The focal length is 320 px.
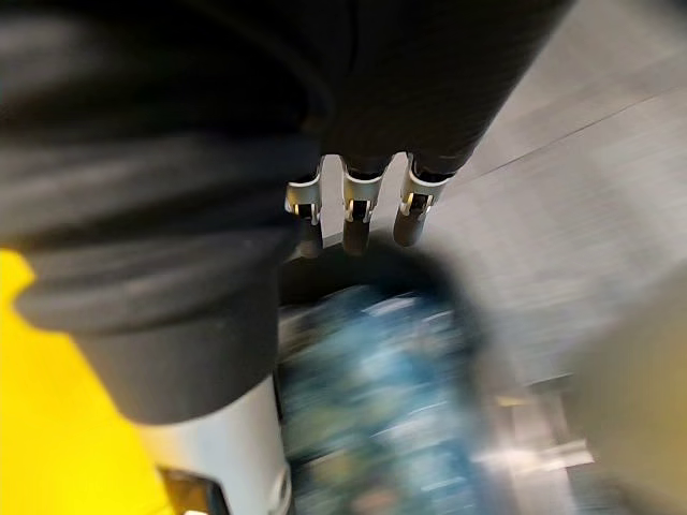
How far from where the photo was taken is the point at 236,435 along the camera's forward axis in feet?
0.217

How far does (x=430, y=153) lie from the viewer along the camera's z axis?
0.284 feet

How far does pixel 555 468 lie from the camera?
0.437m

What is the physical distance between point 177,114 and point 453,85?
0.169ft

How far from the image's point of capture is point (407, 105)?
68 mm

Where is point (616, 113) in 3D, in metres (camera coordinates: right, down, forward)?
(0.486, -0.272, 0.547)

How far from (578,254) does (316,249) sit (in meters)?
0.521

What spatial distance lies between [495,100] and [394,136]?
0.022m

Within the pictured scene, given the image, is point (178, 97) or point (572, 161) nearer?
point (178, 97)

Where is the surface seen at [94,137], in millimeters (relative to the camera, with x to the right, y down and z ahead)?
(-30, -17, 41)

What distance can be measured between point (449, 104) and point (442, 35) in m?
0.017

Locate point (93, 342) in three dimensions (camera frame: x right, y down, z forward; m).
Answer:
(-0.039, 0.012, 0.053)

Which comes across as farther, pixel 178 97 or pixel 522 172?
pixel 522 172

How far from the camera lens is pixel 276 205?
0.196 feet

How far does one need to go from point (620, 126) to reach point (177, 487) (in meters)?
0.756

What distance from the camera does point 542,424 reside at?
460 mm

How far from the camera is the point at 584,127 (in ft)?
1.853

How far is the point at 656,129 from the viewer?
20.06 inches

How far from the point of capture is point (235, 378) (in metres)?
0.062

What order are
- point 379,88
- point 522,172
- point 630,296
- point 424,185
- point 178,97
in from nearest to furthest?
1. point 178,97
2. point 379,88
3. point 424,185
4. point 630,296
5. point 522,172

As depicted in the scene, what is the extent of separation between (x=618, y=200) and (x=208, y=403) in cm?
66.3

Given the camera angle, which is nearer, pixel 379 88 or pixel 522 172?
pixel 379 88

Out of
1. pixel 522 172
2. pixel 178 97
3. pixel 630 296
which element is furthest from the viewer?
pixel 522 172
